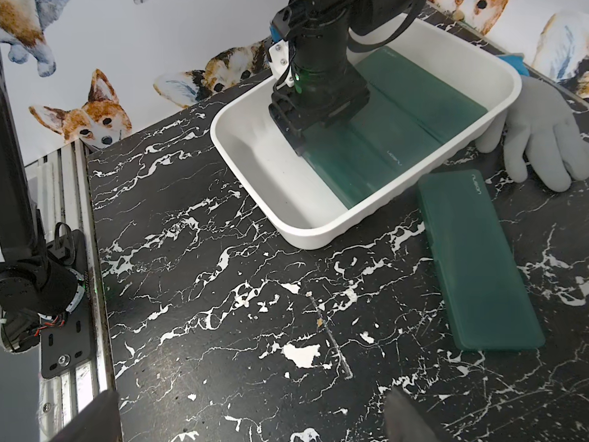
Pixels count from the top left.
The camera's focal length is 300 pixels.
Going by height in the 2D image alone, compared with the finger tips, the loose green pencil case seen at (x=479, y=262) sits higher.
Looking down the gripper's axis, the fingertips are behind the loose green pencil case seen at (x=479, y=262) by 21.6 cm.
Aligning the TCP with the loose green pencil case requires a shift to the right.
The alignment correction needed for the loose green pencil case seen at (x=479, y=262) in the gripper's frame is 24.0 cm right and 8.4 cm down.
